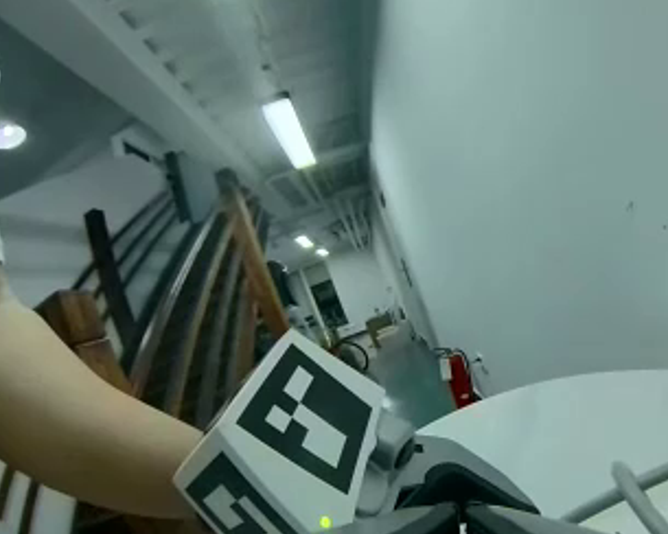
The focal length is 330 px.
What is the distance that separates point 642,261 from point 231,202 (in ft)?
9.088

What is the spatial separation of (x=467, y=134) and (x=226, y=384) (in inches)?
62.10

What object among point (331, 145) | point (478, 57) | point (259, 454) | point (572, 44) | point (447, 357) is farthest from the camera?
point (331, 145)

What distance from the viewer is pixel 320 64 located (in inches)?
90.32

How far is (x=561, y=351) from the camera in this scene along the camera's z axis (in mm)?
656

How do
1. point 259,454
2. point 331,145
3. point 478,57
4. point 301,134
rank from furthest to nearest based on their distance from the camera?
1. point 331,145
2. point 301,134
3. point 478,57
4. point 259,454

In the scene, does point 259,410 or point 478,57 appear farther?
point 478,57

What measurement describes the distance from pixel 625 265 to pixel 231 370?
185.1 centimetres

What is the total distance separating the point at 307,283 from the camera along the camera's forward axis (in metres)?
4.214

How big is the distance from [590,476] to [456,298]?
1489 millimetres

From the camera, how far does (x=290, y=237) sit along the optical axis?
4.254m

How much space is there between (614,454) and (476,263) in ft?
3.372

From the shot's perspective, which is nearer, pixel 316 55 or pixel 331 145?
pixel 316 55

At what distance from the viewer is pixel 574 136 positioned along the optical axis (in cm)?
44.2

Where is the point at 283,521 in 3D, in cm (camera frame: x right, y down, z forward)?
(-2.4, 8.3, 9.7)

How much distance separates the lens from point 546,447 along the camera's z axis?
0.253m

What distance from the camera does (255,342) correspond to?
245.7cm

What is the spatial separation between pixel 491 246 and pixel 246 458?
3.306 feet

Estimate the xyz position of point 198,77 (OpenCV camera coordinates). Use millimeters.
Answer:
(-885, -1155, 2069)

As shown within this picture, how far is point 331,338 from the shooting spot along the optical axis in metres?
3.984

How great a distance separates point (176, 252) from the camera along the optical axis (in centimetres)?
402.7

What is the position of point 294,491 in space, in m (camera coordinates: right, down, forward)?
(-0.018, 0.074, 0.101)

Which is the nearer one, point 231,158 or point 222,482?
point 222,482
